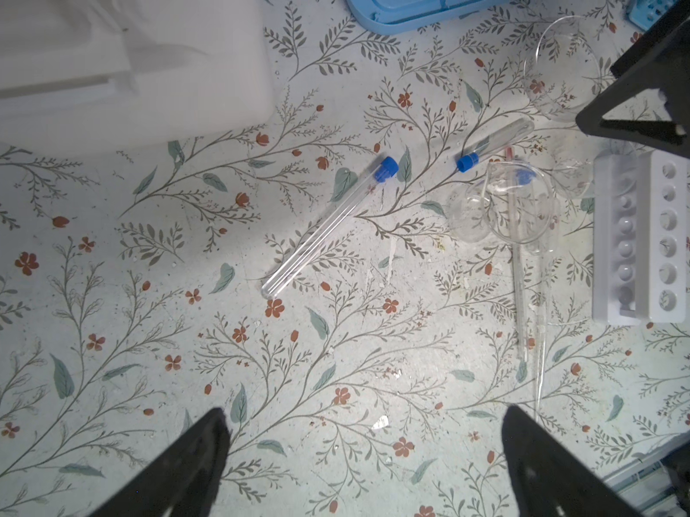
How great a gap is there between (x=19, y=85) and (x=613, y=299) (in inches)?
16.71

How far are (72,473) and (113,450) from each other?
3.4 cm

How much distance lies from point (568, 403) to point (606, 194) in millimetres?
199

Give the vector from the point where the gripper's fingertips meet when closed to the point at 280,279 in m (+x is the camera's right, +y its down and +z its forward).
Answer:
(-0.060, -0.034, 0.161)

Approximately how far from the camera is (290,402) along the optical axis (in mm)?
262

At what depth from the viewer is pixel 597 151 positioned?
0.283 metres

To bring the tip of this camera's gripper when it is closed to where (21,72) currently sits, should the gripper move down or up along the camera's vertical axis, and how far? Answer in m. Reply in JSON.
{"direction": "up", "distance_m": 0.118}

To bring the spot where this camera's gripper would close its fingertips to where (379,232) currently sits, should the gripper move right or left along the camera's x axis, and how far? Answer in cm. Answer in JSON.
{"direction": "right", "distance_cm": 2.7}

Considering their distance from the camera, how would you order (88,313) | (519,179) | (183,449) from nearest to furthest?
(183,449) → (88,313) → (519,179)

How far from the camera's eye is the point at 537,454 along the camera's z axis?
7.2 cm

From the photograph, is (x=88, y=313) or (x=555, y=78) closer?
(x=88, y=313)

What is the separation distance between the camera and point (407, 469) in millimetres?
267

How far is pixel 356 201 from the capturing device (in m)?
0.266

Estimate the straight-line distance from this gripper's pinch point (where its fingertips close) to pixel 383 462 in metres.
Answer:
0.214

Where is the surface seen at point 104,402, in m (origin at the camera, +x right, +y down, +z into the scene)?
(-0.198, 0.111, 0.254)

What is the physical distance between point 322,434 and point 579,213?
323mm

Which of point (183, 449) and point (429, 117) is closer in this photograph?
point (183, 449)

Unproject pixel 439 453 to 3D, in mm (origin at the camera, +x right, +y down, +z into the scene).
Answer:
(90, 172, 268)

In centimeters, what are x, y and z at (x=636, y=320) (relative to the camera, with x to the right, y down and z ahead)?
(29.1, 5.8, 27.0)

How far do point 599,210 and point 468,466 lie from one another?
26.9 cm

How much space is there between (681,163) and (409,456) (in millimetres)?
346

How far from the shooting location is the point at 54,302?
0.253 m

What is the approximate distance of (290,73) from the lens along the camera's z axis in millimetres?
266

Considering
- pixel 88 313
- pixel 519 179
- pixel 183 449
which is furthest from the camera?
pixel 519 179

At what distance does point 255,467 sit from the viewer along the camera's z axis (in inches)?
10.21

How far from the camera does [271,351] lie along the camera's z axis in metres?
0.262
